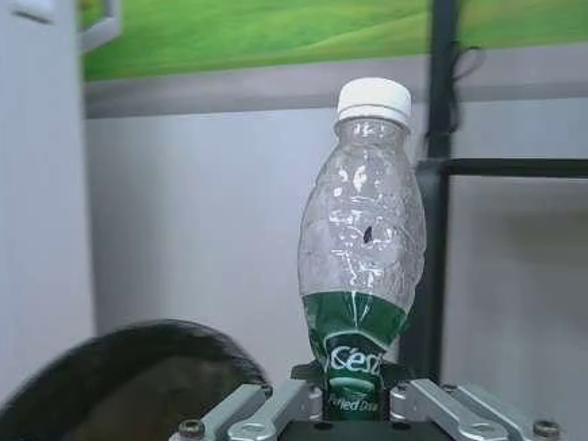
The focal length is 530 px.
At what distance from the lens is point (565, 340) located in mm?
873

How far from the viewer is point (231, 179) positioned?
113.8 cm

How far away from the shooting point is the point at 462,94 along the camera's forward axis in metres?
0.917

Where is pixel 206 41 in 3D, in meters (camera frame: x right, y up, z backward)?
(-0.181, 0.372, -1.133)

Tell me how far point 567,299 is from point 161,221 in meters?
0.861

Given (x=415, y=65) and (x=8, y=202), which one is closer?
(x=8, y=202)

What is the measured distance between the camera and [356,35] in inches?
39.04

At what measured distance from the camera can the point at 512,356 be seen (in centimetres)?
91.3

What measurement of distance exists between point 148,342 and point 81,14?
105.8 centimetres

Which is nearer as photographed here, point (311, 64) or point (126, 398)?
point (126, 398)

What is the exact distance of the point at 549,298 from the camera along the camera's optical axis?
34.60 inches

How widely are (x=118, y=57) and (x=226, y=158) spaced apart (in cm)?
36.1

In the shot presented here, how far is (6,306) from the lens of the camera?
83.6cm

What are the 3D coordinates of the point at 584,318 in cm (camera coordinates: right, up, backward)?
(49.3, -16.6, -85.7)

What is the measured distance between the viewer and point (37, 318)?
891 millimetres

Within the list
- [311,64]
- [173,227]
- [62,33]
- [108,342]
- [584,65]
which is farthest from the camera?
[173,227]

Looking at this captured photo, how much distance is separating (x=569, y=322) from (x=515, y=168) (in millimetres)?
412

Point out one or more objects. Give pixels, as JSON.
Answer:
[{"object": "bottle", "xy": [364, 265]}]
